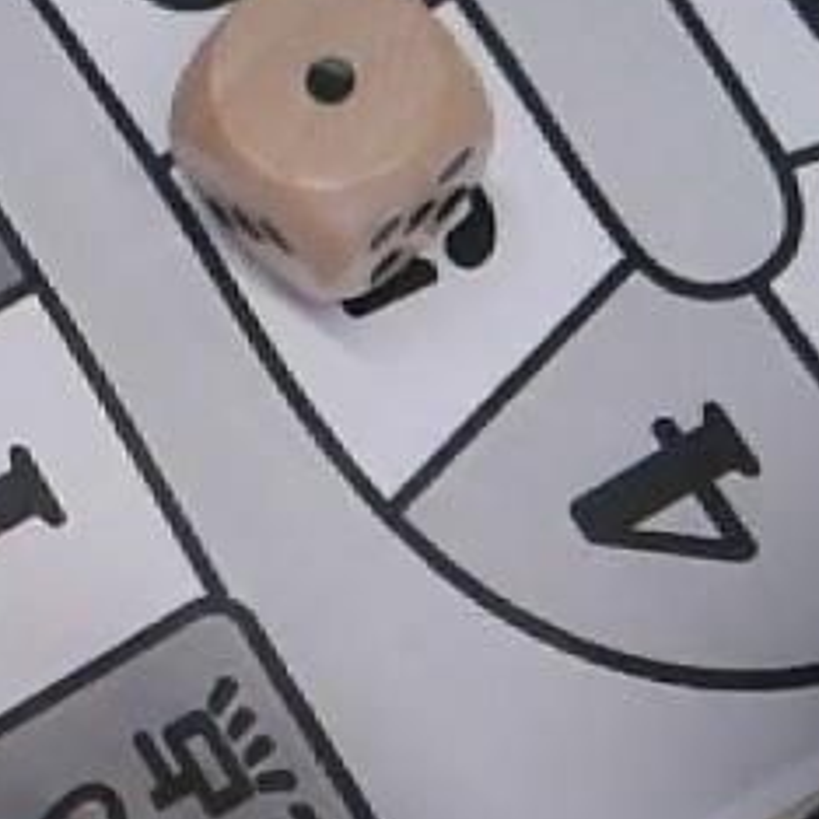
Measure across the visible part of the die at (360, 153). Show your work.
Actual size ≈ 3.7 cm
Edge pixels: (224, 17), (439, 232)
Size in pixels = √((439 − 224)² + (232 − 17)²) = 304 px
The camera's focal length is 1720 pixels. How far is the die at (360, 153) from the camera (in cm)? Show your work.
Depth = focal length × actual size ÷ size in pixels = 1720 × 3.7 ÷ 304 = 20.9 cm
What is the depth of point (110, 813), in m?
0.21
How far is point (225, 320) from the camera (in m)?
0.22
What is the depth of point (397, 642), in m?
0.21
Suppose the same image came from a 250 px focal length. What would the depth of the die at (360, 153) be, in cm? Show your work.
Depth = focal length × actual size ÷ size in pixels = 250 × 3.7 ÷ 304 = 3.0 cm
